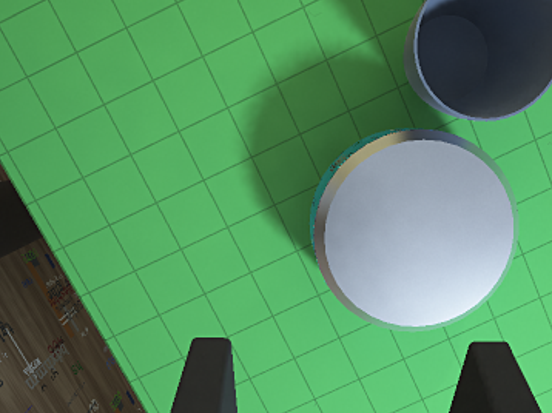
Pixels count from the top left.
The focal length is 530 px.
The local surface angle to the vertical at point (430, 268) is 90°.
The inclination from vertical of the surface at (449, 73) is 90°.
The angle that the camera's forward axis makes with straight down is 9°.
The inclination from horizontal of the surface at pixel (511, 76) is 79°.
